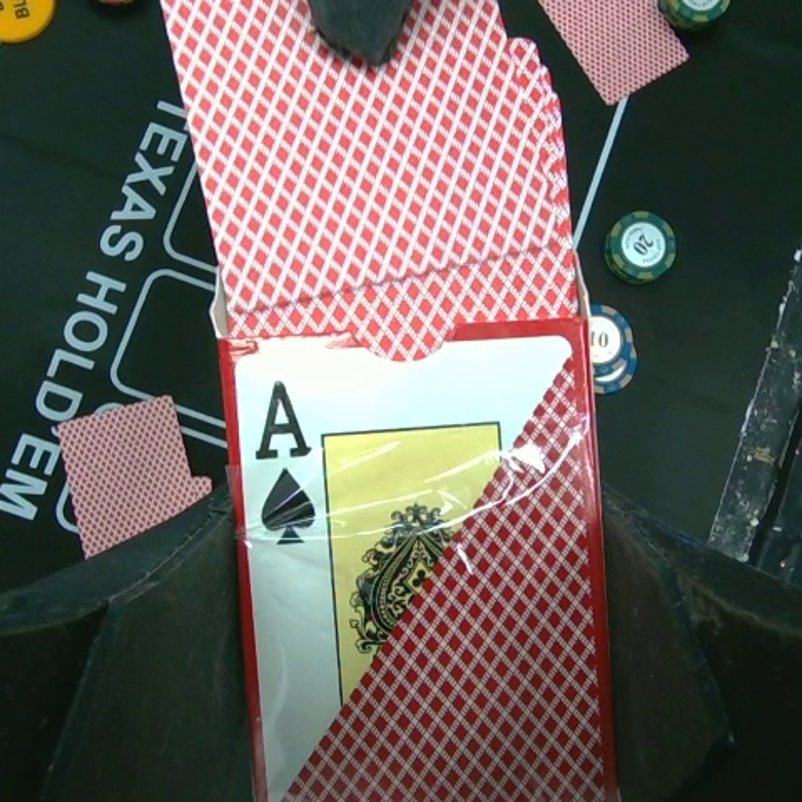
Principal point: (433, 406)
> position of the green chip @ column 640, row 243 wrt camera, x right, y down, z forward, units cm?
(11.9, -9.4, 37.7)
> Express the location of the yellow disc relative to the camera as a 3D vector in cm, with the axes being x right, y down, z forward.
(-22.8, -21.1, 35.9)
